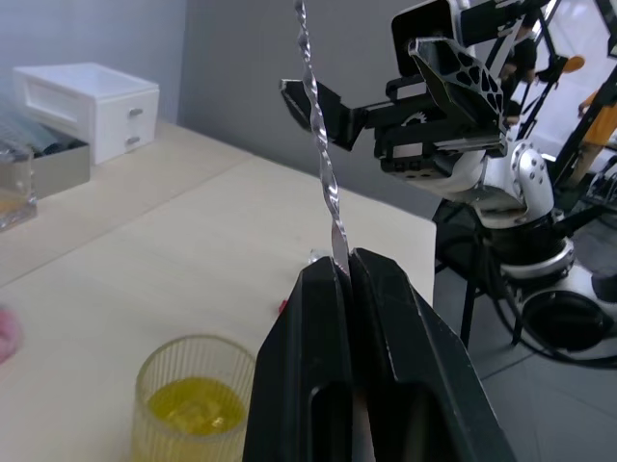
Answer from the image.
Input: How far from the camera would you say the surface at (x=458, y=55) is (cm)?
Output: 14.3 centimetres.
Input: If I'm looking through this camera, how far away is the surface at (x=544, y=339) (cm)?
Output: 32.6 centimetres.
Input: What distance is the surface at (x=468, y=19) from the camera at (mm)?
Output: 217 millimetres.
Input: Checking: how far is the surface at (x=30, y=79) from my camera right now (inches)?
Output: 20.8 inches.
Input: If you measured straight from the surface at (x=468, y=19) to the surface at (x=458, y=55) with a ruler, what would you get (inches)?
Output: 3.9 inches.
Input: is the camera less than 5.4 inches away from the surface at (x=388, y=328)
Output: Yes.
